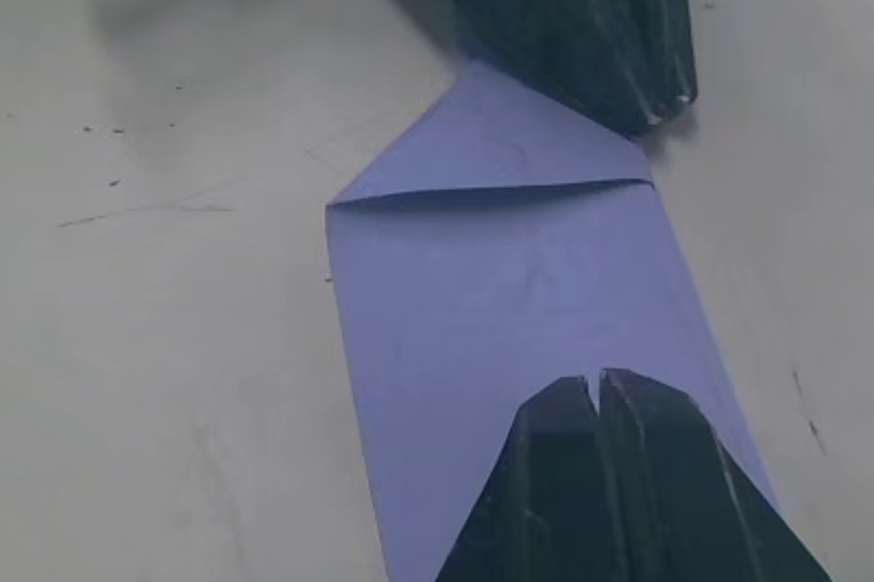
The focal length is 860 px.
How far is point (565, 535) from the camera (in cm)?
6.8
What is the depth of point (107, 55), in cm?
13.4
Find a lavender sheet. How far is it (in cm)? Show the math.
Position in the image: (526, 284)
Edge pixels: (355, 405), (689, 277)
Size in pixels = √((689 - 355)² + (405 - 277)²) = 358 px
Physical size ≈ 4.8 cm
Distance = focal length × physical size / size in pixels = 860 × 4.8 / 358 = 11.5 cm
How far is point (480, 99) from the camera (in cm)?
12.9
